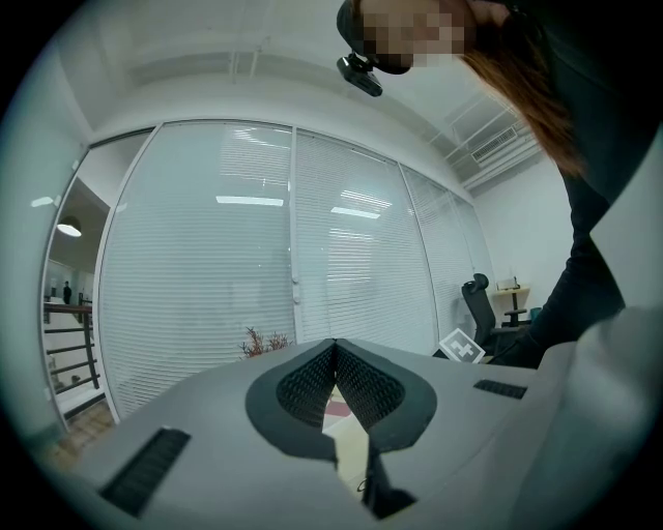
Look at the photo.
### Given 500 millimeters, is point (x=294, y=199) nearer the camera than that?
Nope

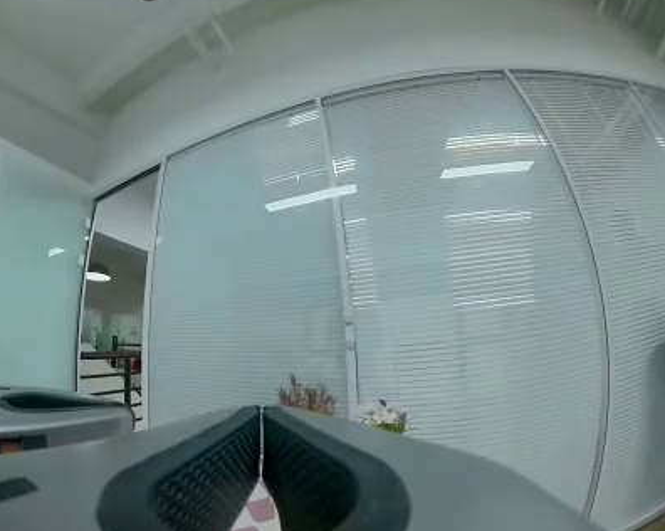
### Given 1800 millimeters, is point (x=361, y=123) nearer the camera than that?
Yep

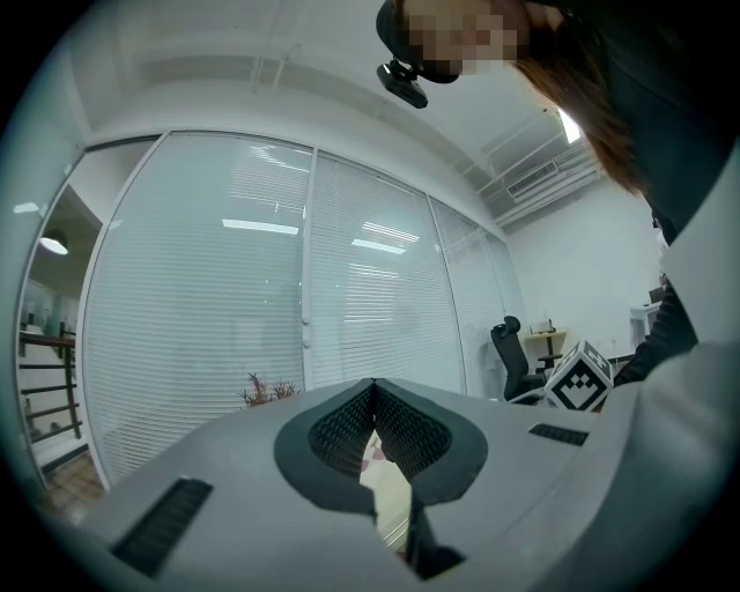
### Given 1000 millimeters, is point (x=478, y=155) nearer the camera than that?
Nope

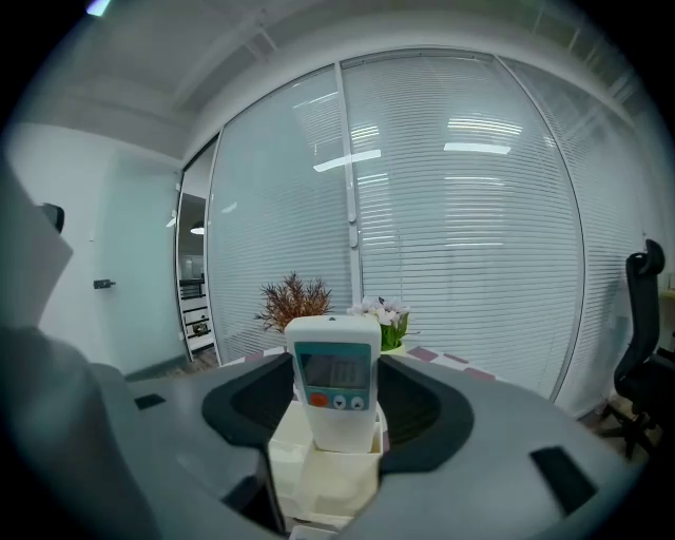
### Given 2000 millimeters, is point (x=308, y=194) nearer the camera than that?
Yep

